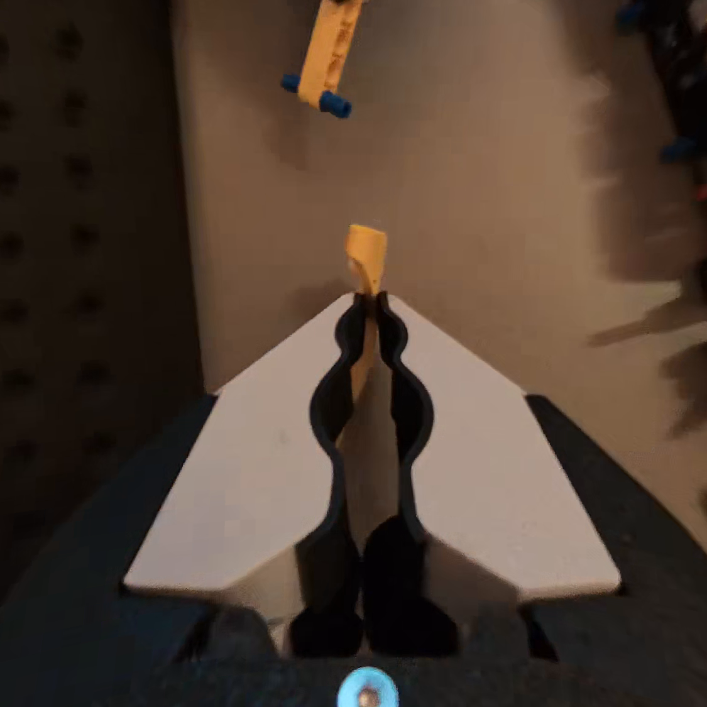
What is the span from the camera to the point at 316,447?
0.084m

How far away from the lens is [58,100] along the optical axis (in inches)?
6.45

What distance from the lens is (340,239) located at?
6.84 inches

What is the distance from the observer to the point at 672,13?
149 mm

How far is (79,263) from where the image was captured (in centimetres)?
16.1

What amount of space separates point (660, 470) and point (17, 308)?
20.9 cm

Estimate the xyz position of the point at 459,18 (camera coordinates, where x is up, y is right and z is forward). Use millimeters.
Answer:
(116, 37, 173)

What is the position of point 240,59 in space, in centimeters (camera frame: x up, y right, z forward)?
(10.4, -3.9, 18.0)

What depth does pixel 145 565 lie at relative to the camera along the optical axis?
0.222ft

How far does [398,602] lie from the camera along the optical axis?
0.544 feet

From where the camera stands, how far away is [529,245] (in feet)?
0.548

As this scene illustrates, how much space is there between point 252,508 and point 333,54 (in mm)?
126

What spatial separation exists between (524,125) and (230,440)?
0.481ft

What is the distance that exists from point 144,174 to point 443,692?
0.538 ft

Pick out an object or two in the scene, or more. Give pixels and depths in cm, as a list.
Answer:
- small yellow connector [365, 257]: 14.1 cm
- black perforated board [3, 140]: 16.4 cm
